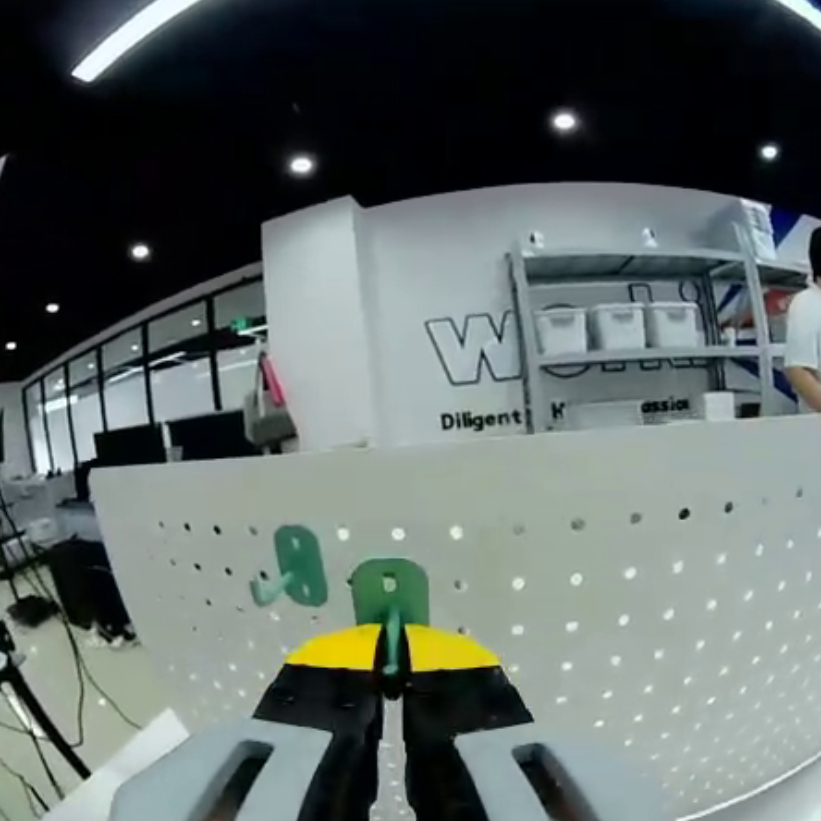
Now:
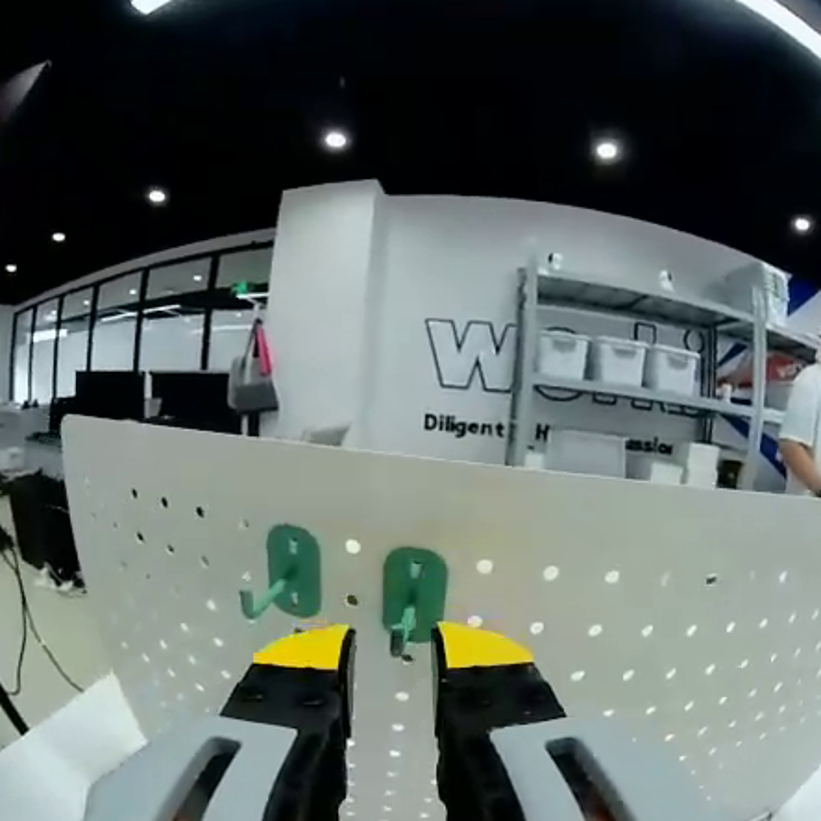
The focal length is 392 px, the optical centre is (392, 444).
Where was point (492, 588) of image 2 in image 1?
[472, 552]
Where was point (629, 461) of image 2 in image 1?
[649, 423]
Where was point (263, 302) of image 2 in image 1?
[264, 334]
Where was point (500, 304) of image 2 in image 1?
[493, 293]
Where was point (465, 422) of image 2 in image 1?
[481, 415]
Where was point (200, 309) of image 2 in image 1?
[204, 353]
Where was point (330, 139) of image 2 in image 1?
[295, 165]
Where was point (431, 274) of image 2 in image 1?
[421, 277]
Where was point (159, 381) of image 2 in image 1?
[177, 429]
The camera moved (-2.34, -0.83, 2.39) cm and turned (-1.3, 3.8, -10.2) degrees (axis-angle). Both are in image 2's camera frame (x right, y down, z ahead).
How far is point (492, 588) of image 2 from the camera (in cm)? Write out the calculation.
In image 1: (472, 552)
Lens distortion: too large to triangulate
Depth by eye ~ 14.1 cm
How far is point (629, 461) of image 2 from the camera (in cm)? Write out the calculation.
In image 1: (649, 423)
Lens distortion: too large to triangulate
Depth by eye ~ 224.4 cm
